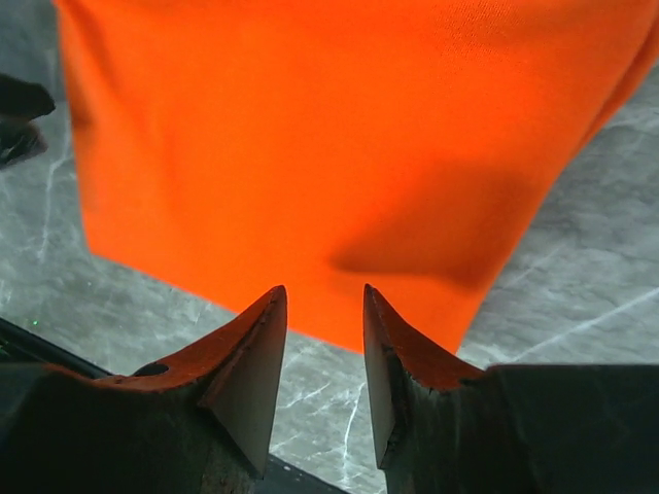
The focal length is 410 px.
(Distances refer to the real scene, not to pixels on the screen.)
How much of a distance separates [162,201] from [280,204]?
0.200 ft

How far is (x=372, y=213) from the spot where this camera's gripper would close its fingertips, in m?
0.042

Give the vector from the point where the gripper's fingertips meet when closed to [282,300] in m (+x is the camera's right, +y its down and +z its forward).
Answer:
(-0.014, 0.001, -0.008)

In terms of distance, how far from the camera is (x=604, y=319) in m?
0.189

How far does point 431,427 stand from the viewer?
0.051 metres

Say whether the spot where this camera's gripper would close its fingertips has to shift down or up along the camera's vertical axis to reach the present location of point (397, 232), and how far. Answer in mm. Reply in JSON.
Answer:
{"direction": "up", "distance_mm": 24}

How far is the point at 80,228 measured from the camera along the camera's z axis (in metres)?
0.286

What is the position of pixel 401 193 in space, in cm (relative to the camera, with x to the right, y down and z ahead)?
(2.5, -2.0, 16.0)

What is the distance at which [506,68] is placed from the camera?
0.419 ft

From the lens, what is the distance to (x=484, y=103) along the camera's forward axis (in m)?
0.135

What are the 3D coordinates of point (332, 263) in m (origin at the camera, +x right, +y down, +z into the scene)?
(-0.003, 0.009, 0.188)

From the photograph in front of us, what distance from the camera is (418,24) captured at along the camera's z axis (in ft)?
0.420

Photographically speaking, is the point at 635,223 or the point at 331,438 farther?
the point at 331,438

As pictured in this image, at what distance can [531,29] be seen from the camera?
12.0 centimetres

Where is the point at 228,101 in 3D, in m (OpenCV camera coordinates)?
(-0.044, -0.057, 0.160)

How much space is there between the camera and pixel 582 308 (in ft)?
0.623

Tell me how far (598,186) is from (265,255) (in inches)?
5.76

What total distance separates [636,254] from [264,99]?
0.167 meters

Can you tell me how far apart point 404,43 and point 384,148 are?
0.120ft

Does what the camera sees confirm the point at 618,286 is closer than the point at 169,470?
No

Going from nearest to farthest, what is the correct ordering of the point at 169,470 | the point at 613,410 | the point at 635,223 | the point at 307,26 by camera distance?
1. the point at 613,410
2. the point at 169,470
3. the point at 307,26
4. the point at 635,223

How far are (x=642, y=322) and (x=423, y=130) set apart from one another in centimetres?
13.8

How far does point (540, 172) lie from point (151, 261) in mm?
193

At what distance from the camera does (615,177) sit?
15.7 cm

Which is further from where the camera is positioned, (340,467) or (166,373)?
(340,467)

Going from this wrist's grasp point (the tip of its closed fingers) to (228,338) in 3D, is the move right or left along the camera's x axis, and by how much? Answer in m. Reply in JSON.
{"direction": "left", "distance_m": 0.020}

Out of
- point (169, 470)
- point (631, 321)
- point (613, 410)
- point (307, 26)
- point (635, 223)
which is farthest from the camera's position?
point (631, 321)
